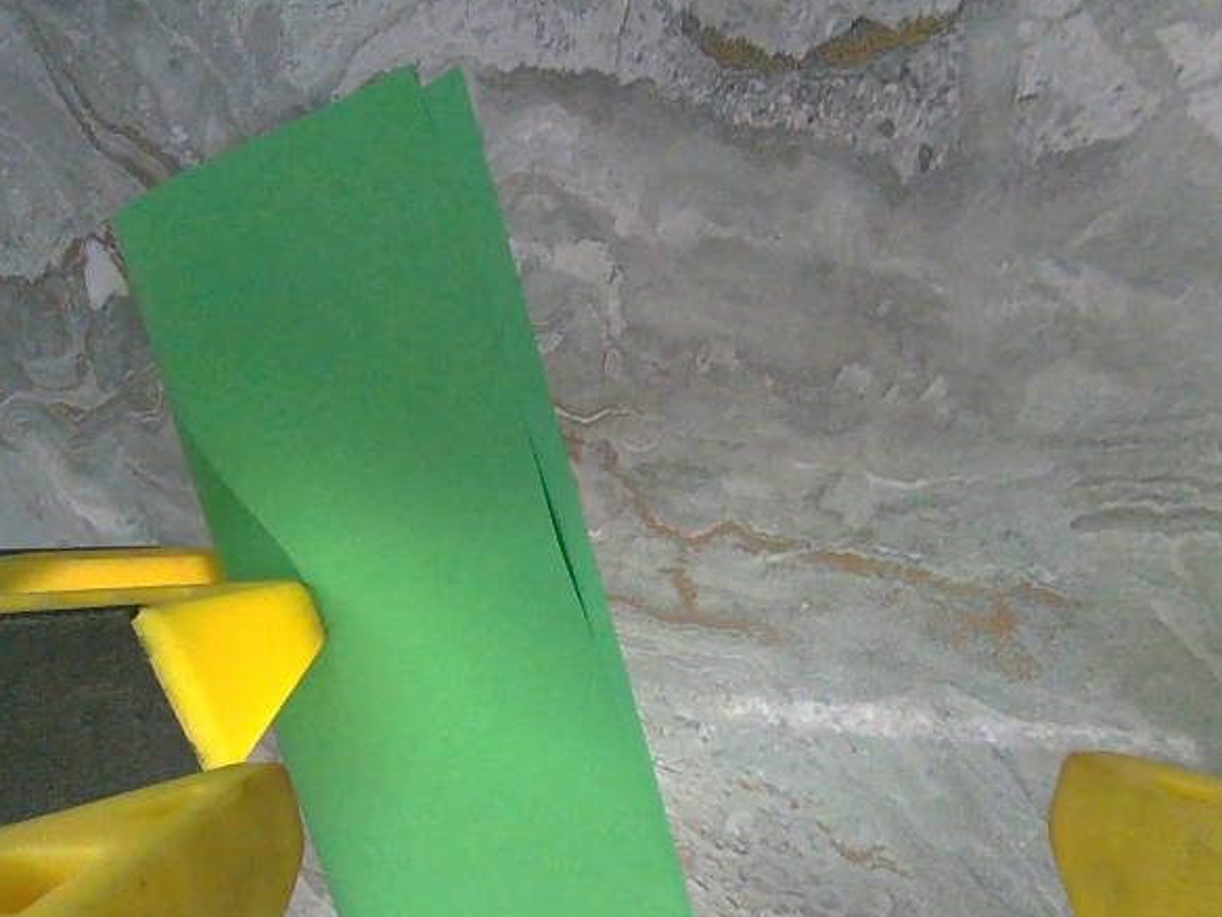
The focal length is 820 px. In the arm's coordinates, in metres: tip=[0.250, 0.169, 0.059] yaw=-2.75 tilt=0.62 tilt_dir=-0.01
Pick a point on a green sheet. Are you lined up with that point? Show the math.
Green sheet: at (323, 277)
Where the gripper would land if lowered straight down: (831, 656)
Error right in the image ≈ -0.109 m
Error up in the image ≈ 0.062 m
Image right, in the arm's axes = (cos(yaw), sin(yaw)) = (cos(-2.75), sin(-2.75)) = (-0.924, -0.382)
Image up, in the arm's axes = (-sin(yaw), cos(yaw)) = (0.382, -0.924)
Move = error right × image right + error up × image up = -0.109 × (-0.924, -0.382) + 0.062 × (0.382, -0.924) = (0.124, -0.016) m
Target = tip + move = (0.250, 0.169) + (0.124, -0.016) = (0.374, 0.153) m
Distance to move = √(0.124² + (-0.016)²) = 0.125 m
Lined up (within 0.02 m)? 0.125 ≥ 0.02, so no
